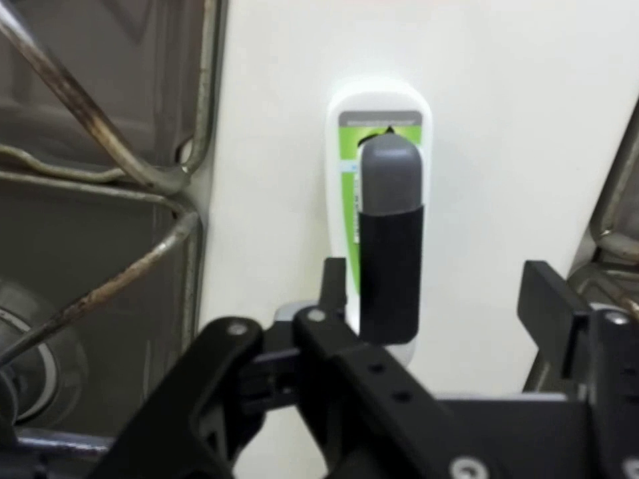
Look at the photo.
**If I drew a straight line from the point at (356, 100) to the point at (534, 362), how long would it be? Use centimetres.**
16.0 centimetres

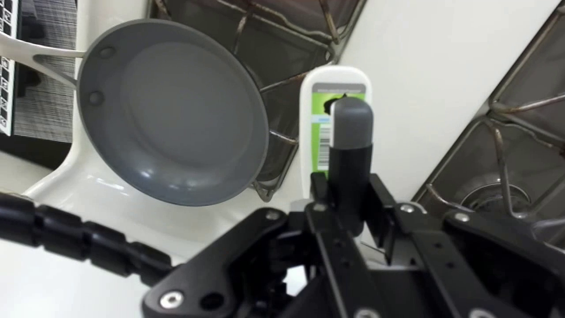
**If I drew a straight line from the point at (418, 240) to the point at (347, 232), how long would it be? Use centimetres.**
2.1 centimetres

